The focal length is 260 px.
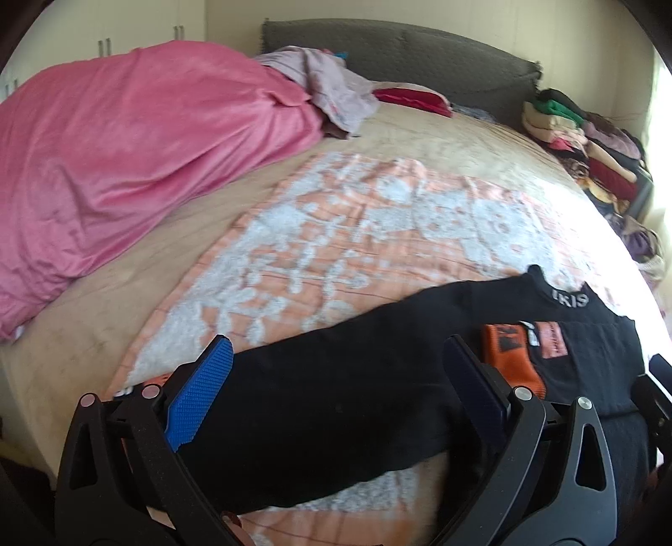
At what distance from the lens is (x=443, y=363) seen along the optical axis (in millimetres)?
106

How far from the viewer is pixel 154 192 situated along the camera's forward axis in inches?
11.57

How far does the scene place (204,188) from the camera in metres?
0.40

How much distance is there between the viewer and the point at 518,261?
0.31 meters

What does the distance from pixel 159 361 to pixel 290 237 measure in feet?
0.69

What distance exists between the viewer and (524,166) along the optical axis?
689 mm

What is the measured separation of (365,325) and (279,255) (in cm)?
13.2

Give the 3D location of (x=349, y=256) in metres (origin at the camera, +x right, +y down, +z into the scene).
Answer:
(0.016, -0.013, 0.295)

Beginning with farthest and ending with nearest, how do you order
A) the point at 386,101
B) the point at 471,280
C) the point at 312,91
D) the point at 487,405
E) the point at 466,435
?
1. the point at 386,101
2. the point at 312,91
3. the point at 471,280
4. the point at 466,435
5. the point at 487,405

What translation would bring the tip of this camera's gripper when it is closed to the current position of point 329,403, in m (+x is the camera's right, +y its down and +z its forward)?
(-0.004, 0.065, 0.042)

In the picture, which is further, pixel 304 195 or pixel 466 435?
pixel 304 195

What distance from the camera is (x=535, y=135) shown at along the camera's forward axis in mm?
1167

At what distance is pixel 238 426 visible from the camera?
15.2cm

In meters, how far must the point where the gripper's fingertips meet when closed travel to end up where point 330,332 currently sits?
0.09

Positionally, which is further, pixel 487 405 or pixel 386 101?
pixel 386 101

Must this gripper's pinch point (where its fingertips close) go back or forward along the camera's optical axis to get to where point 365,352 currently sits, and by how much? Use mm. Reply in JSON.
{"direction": "forward", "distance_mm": 72}

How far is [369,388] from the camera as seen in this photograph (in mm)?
181

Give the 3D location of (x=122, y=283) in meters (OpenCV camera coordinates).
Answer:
(-0.282, 0.020, 0.256)

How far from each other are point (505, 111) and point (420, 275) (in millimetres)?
1913

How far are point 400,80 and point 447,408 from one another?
1953 mm

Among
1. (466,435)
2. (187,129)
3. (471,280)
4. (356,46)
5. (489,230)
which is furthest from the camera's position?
(356,46)

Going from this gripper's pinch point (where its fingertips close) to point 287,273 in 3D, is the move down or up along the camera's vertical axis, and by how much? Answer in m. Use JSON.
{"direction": "up", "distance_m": 0.029}

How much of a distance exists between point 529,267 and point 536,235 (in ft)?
0.52

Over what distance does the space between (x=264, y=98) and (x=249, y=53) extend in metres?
1.96

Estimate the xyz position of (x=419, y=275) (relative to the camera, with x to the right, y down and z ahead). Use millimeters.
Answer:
(94, 8, 279)

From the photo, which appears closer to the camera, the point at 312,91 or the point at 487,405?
the point at 487,405

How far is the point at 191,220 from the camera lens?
34.8 cm
